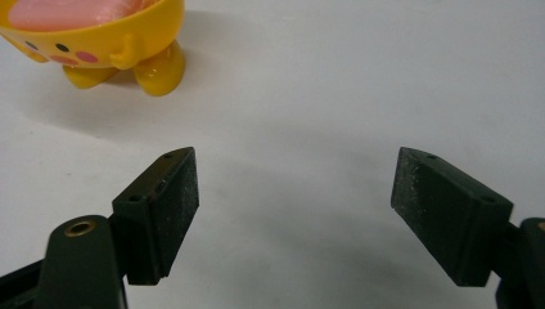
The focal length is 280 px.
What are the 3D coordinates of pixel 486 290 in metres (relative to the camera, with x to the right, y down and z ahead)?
(0.073, 0.046, 0.094)

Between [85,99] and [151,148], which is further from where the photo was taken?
[85,99]

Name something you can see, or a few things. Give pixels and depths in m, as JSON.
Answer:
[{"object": "bowl", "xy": [97, 39], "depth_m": 0.134}]

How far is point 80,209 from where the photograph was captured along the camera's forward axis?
0.488 feet

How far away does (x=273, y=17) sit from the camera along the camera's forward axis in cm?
20.0

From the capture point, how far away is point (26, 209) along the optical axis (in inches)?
6.08

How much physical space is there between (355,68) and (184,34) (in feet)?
0.42

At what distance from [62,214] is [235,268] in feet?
0.34

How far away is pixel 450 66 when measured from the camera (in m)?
0.15

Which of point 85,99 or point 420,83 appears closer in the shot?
point 420,83

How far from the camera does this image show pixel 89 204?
14.9cm

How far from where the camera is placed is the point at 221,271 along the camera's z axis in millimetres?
122

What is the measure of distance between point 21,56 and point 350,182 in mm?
280

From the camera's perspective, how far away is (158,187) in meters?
0.07

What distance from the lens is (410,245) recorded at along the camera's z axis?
115mm

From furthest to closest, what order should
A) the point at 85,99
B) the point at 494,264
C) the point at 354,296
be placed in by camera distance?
the point at 85,99
the point at 354,296
the point at 494,264

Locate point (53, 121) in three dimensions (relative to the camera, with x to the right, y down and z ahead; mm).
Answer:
(-146, -23, 185)

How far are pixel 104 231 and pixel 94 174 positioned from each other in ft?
0.38
